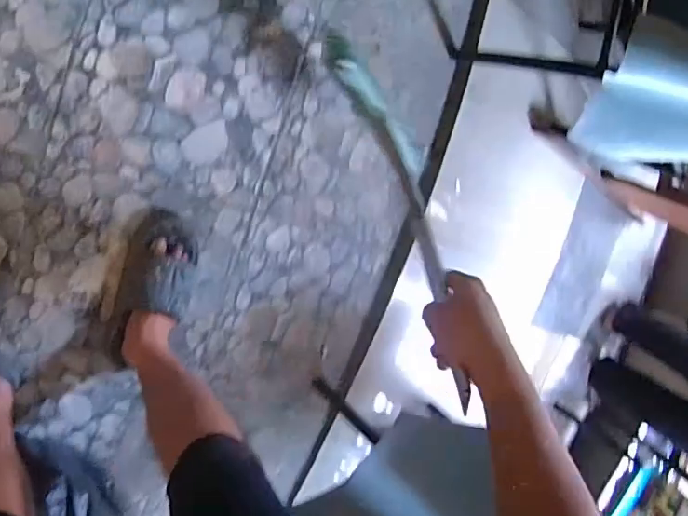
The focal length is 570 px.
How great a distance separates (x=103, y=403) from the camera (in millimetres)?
1042

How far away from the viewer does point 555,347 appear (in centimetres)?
195.9

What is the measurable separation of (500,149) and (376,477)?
2.994 feet

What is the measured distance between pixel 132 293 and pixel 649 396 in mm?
2218

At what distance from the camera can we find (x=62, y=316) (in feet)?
3.03

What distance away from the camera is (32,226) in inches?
33.62

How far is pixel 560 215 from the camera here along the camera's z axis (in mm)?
1693

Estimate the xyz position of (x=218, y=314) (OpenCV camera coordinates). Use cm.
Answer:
(-24.6, 11.1, 110.7)

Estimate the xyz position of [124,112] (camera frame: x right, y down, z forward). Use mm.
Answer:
(-353, -247, 882)

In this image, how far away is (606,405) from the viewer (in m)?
2.22

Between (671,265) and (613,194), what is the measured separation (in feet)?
2.45

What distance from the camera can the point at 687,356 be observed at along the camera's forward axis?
7.331 ft

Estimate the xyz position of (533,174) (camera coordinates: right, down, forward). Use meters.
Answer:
(0.553, -0.232, 1.564)

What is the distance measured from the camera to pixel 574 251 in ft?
5.81

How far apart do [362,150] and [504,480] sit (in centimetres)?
85.3

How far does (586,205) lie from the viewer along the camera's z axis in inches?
67.28
